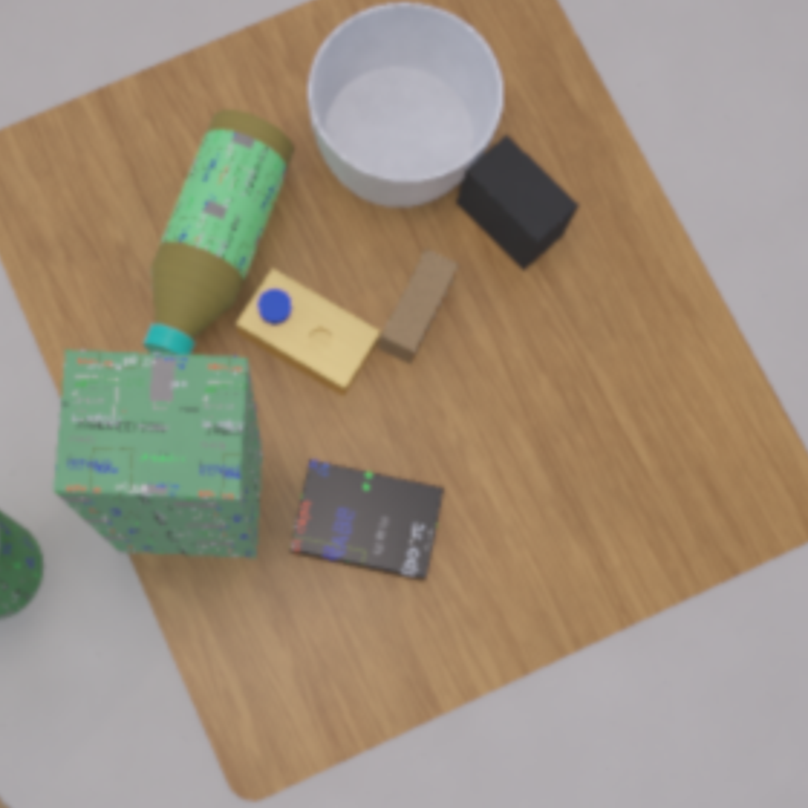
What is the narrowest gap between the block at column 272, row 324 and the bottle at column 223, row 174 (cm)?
0.8

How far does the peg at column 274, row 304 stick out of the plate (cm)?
0.9

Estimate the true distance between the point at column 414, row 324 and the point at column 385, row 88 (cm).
17.9

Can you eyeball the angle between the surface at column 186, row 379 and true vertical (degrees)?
90

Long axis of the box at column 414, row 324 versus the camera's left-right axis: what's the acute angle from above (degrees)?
65

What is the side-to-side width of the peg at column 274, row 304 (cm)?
2.2

